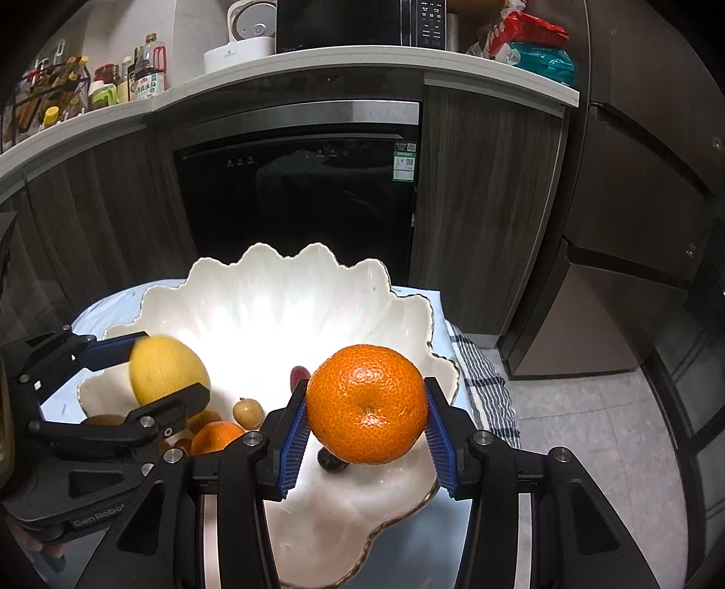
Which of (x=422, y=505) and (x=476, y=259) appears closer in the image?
(x=422, y=505)

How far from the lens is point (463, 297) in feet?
2.389

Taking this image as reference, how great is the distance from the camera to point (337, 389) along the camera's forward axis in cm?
9.3

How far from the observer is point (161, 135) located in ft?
1.455

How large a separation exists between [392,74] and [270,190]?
1.199ft

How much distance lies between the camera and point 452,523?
5.28 inches

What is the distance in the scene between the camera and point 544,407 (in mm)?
697

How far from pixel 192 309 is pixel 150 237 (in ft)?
1.632

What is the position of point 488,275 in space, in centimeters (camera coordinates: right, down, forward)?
(31.5, -9.4, 67.2)

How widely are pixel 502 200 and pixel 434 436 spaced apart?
1.988 feet

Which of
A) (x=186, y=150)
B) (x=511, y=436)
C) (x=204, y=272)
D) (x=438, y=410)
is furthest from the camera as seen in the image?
(x=186, y=150)

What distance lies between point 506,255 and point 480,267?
0.243 ft

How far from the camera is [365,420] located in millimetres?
87

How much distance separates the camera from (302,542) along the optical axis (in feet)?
0.373

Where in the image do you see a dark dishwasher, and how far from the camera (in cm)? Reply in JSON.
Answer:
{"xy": [295, 200], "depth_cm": 57.9}

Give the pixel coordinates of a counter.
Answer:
[363, 59]

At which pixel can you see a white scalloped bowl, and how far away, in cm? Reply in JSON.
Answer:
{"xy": [281, 290], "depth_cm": 26.4}

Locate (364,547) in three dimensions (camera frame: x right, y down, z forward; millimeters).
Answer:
(-1, 103, 89)

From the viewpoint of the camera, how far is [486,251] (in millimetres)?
628

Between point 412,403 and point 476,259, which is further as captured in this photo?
point 476,259

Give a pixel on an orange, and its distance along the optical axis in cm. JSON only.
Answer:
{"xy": [367, 403], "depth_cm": 9.0}

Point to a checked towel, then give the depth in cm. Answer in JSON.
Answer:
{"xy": [490, 385], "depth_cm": 22.1}
